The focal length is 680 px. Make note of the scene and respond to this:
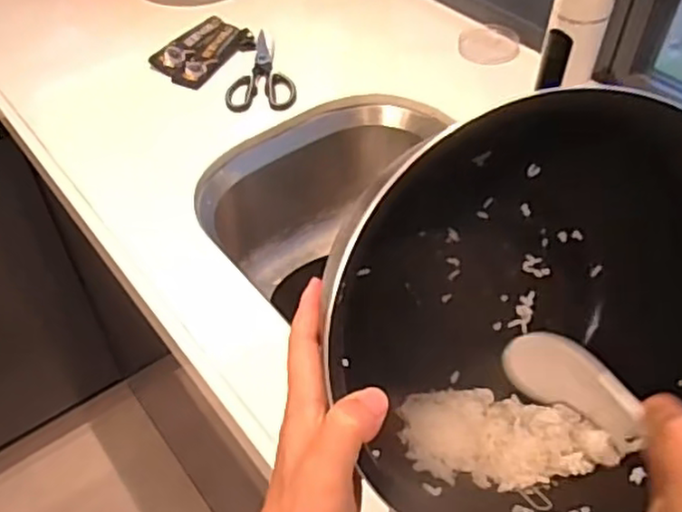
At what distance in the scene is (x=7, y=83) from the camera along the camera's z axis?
4.629 feet

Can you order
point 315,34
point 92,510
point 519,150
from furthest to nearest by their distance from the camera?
point 92,510 > point 315,34 > point 519,150

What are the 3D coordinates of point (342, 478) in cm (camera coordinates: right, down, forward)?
(0.0, 10.2, 30.7)

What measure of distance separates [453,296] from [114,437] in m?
1.38

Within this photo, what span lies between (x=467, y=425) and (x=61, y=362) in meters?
1.38

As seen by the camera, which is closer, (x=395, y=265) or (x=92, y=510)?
(x=395, y=265)

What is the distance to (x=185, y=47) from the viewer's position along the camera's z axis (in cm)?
103.0

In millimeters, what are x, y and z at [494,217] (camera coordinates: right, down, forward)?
(93, -23, 441)

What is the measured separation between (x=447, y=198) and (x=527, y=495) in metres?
0.18

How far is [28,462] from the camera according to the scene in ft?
5.00

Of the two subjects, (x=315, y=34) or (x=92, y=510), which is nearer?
(x=315, y=34)

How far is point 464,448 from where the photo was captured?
416mm

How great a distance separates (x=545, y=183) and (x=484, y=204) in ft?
0.13

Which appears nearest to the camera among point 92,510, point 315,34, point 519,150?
point 519,150

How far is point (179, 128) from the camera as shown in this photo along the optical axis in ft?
5.16

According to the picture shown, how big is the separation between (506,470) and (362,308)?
129mm

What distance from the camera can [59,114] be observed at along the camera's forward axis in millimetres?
1487

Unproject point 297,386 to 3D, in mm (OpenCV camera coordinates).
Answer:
(-25, 71, 361)

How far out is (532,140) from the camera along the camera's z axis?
0.43m

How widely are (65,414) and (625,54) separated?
53.85 inches

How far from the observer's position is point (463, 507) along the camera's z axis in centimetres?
37.3

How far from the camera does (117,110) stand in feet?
5.01
